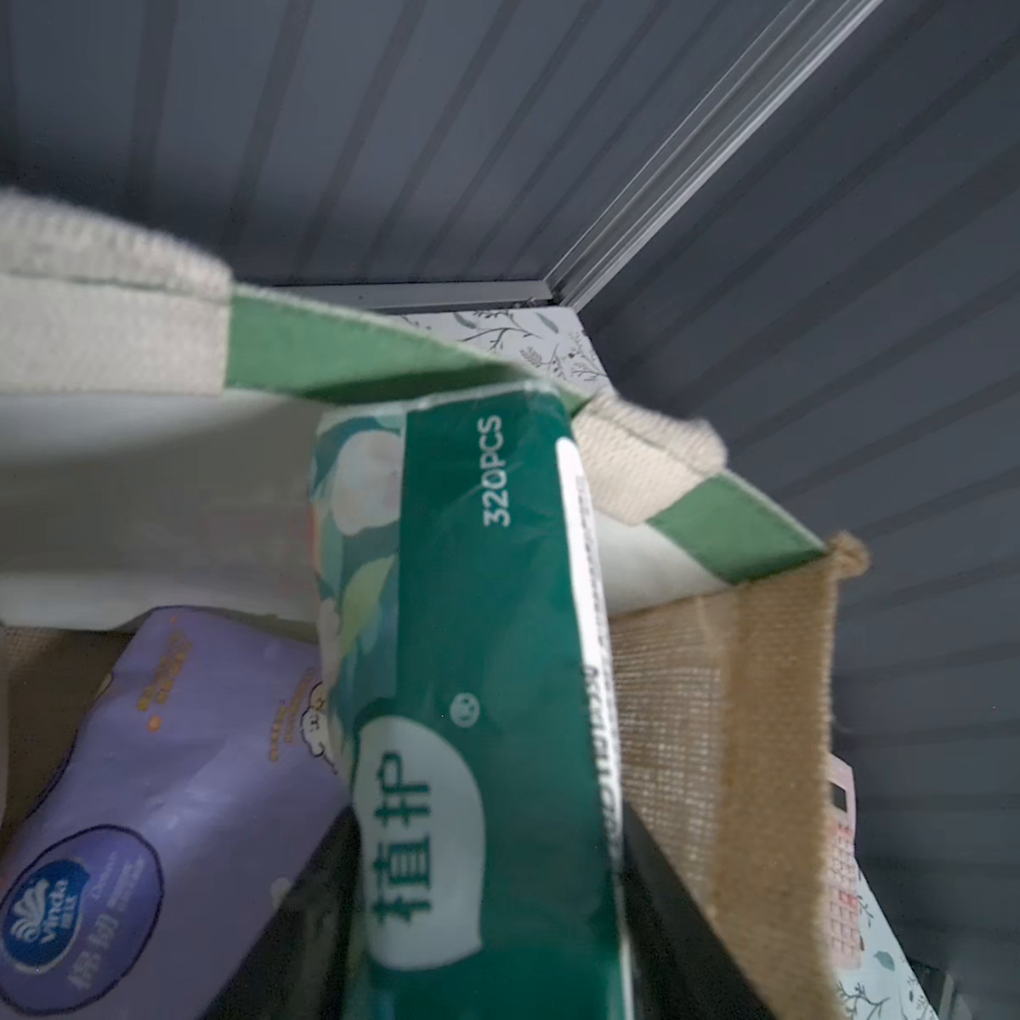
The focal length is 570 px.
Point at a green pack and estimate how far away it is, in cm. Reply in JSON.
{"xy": [462, 621], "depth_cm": 8.7}
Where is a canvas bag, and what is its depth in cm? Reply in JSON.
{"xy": [20, 376], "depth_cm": 9.0}
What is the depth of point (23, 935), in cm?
16.0
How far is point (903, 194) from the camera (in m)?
0.420
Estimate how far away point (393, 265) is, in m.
0.454
